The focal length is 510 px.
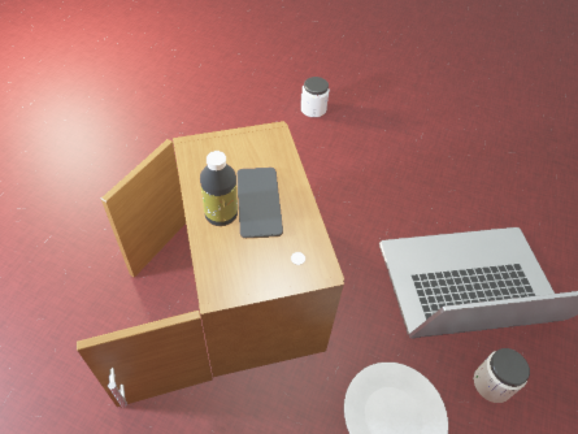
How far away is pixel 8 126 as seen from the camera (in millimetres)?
1431

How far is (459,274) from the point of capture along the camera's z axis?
3.953ft

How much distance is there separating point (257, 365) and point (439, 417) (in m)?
0.360

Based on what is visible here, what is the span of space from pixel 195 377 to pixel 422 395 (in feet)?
1.462

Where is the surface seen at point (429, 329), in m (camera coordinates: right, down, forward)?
(0.279, 0.222, 1.055)

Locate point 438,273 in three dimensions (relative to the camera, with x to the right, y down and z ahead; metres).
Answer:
(0.343, 0.127, 1.204)

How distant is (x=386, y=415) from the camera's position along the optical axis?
3.367ft

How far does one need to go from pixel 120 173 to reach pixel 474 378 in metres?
0.976

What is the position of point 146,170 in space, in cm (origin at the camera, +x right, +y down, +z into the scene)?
(-28.5, -9.3, 100.1)

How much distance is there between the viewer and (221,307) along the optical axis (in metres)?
0.825

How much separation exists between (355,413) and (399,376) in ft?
0.392

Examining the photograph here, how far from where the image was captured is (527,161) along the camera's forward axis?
4.732ft

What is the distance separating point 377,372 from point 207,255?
0.438 meters

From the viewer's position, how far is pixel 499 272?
3.988 ft

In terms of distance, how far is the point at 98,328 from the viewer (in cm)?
109.8

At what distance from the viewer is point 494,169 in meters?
1.419

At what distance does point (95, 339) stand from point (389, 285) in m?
0.666

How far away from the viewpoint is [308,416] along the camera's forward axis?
1.020 m
